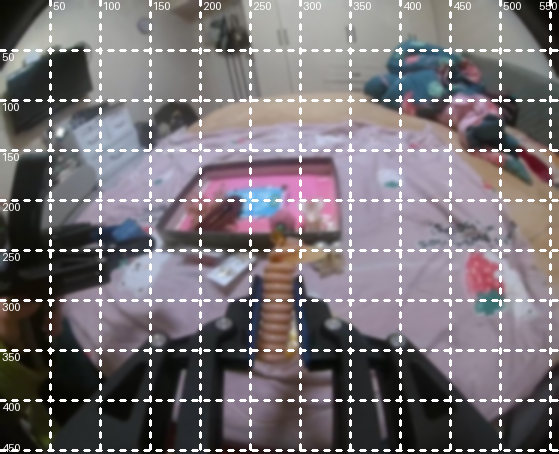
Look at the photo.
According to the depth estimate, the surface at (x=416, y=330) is 7.0 inches from the camera.
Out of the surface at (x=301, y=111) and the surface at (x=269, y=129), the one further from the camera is the surface at (x=301, y=111).
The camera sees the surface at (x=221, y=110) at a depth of 52.2 inches.
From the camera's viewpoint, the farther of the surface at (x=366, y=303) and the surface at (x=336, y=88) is the surface at (x=336, y=88).
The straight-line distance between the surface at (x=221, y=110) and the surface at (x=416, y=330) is 62.8 inches.
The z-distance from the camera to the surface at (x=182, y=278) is 11.2 inches.
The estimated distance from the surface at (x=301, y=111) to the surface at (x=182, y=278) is 38.3 inches.
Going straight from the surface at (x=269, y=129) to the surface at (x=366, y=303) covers 25.0 inches.
